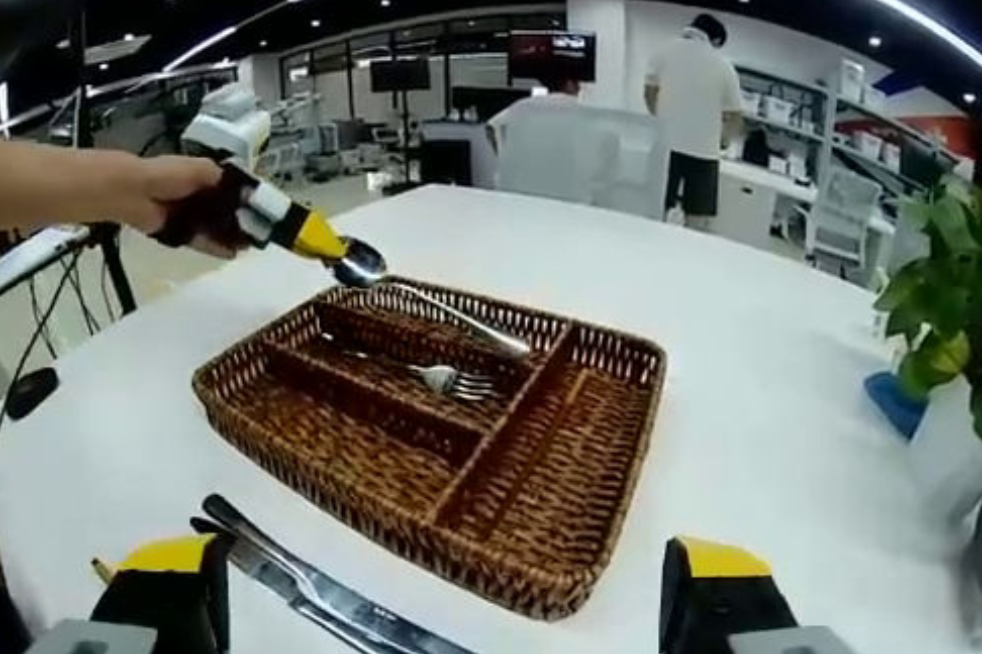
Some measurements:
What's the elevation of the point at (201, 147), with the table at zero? 9.3 inches
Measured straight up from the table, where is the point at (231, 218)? 6.7 inches
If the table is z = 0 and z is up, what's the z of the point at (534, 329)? 1.4 inches
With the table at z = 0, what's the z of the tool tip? 5.1 inches
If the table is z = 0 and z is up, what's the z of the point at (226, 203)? 7.3 inches
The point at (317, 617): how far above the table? 0.0 inches
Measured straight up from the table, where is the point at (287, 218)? 6.4 inches
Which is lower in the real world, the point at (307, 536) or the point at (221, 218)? the point at (307, 536)
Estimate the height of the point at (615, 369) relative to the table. 0.7 inches
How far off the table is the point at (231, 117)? 10.1 inches
